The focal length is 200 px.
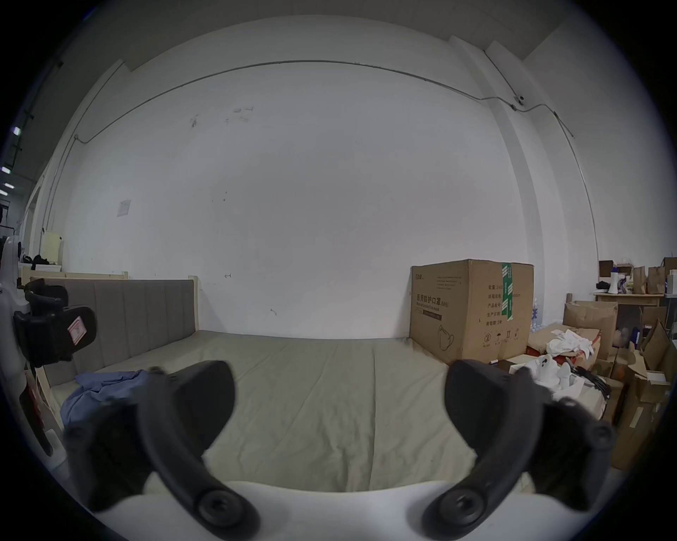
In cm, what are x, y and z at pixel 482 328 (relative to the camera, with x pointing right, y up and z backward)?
(64.3, -25.6, -72.4)

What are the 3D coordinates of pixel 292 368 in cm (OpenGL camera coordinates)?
(-19.6, -42.0, -78.4)

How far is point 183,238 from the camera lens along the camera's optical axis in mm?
1211

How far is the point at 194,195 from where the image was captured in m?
1.229

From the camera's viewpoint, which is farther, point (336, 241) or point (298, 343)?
point (336, 241)

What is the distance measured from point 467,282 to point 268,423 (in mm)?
882

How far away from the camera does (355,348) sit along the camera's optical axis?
108.3 centimetres

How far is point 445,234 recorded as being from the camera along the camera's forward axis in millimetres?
1357

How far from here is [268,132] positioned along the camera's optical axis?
4.229 ft

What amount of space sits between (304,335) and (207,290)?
2.478ft

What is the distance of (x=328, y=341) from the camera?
47.73 inches

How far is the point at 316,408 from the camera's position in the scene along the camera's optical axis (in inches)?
19.84

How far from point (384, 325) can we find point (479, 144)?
6.528ft

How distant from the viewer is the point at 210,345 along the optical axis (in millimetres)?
912

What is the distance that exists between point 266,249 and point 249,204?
356mm

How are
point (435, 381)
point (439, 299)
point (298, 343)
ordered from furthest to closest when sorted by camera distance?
1. point (298, 343)
2. point (439, 299)
3. point (435, 381)

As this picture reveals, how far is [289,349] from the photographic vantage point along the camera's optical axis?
100.8 centimetres

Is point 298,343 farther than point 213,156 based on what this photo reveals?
No

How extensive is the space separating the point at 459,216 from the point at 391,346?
111.9 centimetres

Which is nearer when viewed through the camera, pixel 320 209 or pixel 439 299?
pixel 439 299

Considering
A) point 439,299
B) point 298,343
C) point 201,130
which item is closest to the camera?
point 439,299

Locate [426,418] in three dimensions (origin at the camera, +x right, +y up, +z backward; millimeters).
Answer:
(250, -420, -430)

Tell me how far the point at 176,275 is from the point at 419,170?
2.044m
